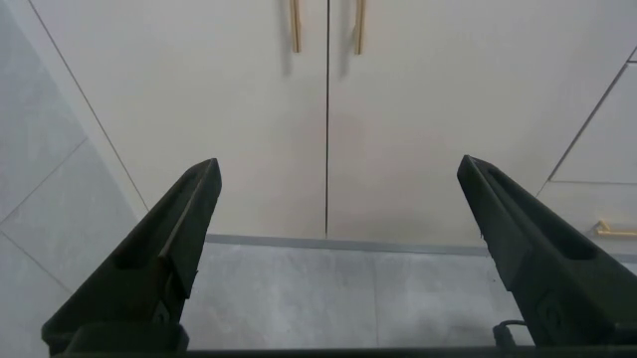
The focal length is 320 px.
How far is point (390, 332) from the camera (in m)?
0.685
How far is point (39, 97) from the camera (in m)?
0.472
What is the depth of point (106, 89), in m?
0.496
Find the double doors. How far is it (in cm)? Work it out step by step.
Location: (418, 118)
Edges: (101, 122), (583, 122)
Apparent size = 583 − 101 = 482 px
Actual size ≈ 78.7 cm
Distance = focal length × actual size ÷ apparent size = 320 × 78.7 ÷ 482 = 52.2 cm
